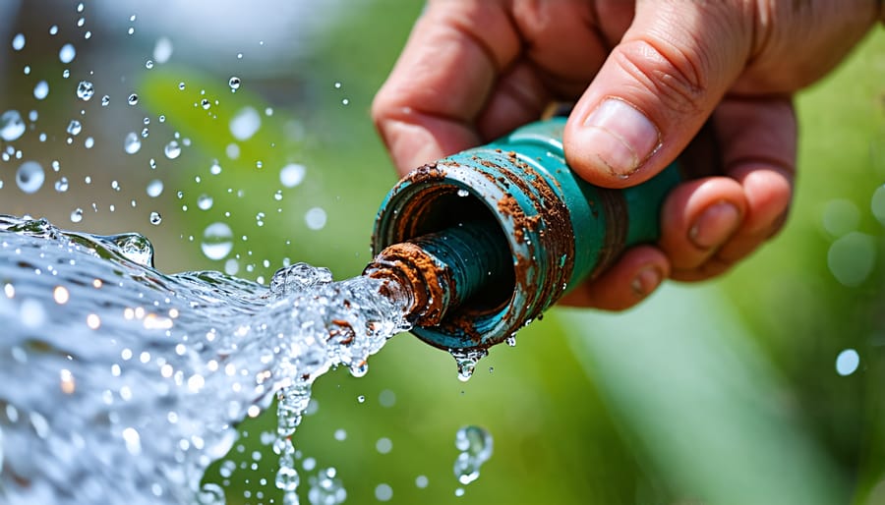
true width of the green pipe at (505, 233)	3.8 centimeters
